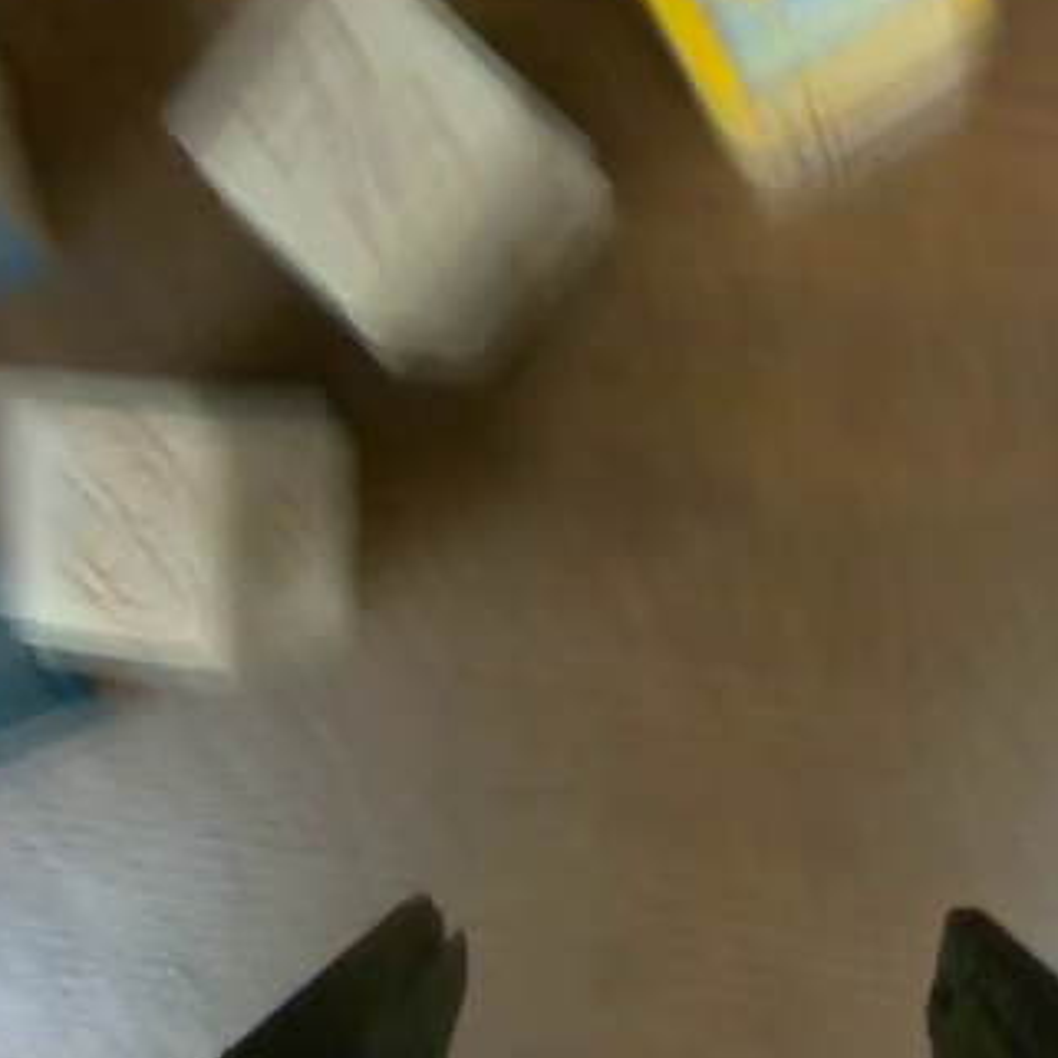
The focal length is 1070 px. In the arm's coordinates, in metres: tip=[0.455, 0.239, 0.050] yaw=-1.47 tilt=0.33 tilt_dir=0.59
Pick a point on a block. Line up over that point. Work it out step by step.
Block: pixel (163, 486)
Where the gripper would land: (752, 763)
Error right in the image ≈ -0.065 m
Error up in the image ≈ 0.039 m
Image right, in the arm's axes = (cos(yaw), sin(yaw)) = (cos(-1.47), sin(-1.47)) = (0.101, -0.995)
Image up, in the arm's axes = (-sin(yaw), cos(yaw)) = (0.995, 0.101)
Move = error right · image right + error up · image up = -0.065 · (0.101, -0.995) + 0.039 · (0.995, 0.101) = (0.032, 0.069) m
Goal = tip + move = (0.455, 0.239) + (0.032, 0.069) = (0.487, 0.308) m
Distance to move = √(0.032² + 0.069²) = 0.076 m
Lined up before the move (within 0.02 m)? 0.076 ≥ 0.02, so no
